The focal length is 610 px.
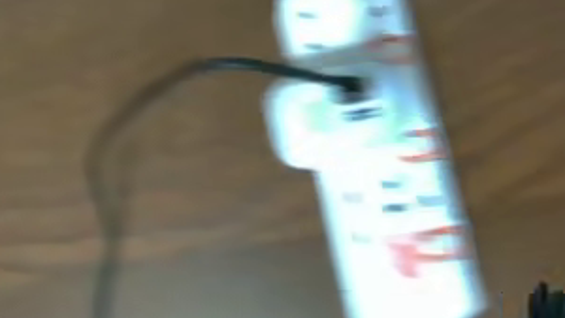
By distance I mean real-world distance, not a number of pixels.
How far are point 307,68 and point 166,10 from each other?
11.1 centimetres

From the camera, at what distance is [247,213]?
383mm

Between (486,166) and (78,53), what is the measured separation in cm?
26.9

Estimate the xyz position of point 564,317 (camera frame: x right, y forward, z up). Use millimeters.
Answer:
(38, 90, -22)

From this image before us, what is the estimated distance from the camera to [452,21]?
1.219 feet

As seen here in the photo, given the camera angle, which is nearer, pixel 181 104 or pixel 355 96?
pixel 355 96

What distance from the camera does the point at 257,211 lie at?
0.382 m

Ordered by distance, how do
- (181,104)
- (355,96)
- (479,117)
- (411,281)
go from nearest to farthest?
(355,96) < (411,281) < (479,117) < (181,104)

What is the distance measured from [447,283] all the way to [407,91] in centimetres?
10.5

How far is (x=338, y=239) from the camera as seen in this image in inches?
13.79

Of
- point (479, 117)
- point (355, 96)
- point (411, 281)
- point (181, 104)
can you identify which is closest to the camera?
point (355, 96)

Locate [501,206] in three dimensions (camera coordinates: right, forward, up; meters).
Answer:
(0.121, 0.363, -0.026)

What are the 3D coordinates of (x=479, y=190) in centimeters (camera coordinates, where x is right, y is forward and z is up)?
(10.9, 36.4, -1.8)

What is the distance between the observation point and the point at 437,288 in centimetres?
34.1

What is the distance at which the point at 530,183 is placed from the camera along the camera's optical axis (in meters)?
0.361

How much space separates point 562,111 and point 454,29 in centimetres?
7.4

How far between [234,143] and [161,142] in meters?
0.049

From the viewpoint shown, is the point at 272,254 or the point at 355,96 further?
the point at 272,254

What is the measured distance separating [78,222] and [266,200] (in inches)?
5.10

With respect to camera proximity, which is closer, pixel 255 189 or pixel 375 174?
pixel 375 174

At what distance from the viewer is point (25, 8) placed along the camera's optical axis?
1.358ft

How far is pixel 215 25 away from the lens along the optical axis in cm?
39.2

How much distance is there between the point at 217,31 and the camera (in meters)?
0.392
